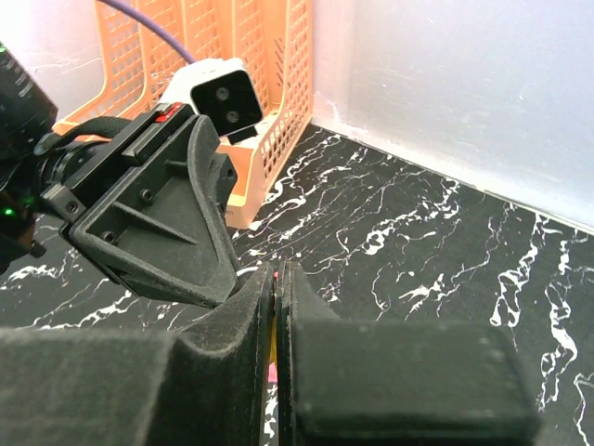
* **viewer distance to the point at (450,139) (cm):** 54.4
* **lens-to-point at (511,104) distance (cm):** 46.6
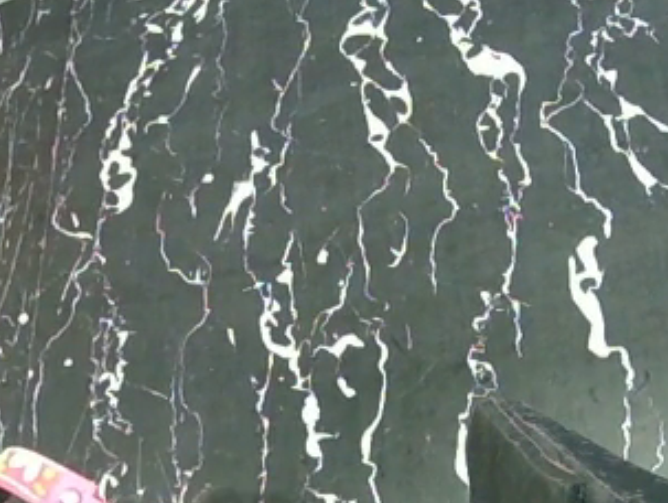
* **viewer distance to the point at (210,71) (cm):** 50.4
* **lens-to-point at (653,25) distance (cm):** 40.1
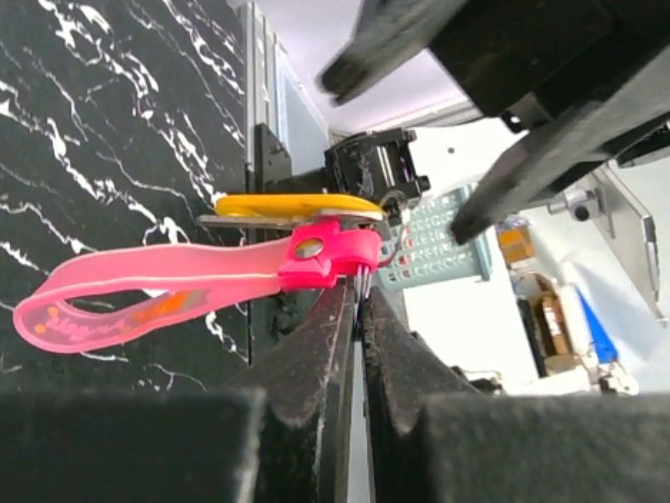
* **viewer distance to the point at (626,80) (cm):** 13.6
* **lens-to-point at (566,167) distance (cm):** 13.7
